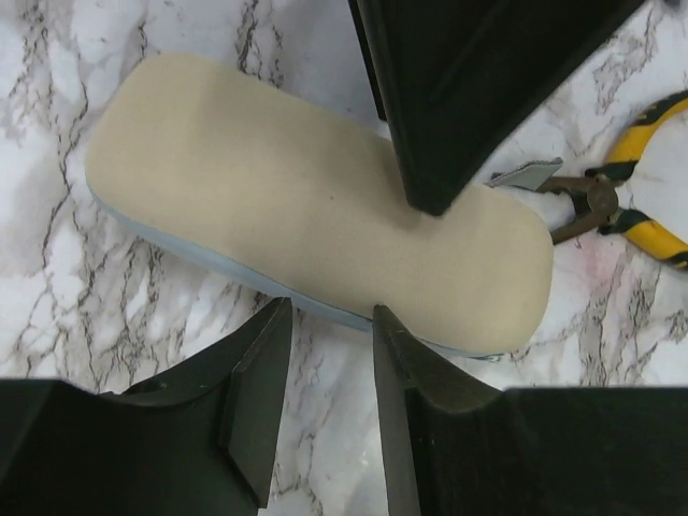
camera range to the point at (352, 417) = 18.9 centimeters
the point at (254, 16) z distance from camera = 21.2 centimeters
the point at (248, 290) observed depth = 18.9 centimeters
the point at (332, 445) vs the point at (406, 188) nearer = the point at (406, 188)
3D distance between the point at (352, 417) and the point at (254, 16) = 20.2 centimeters
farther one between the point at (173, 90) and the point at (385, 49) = the point at (173, 90)
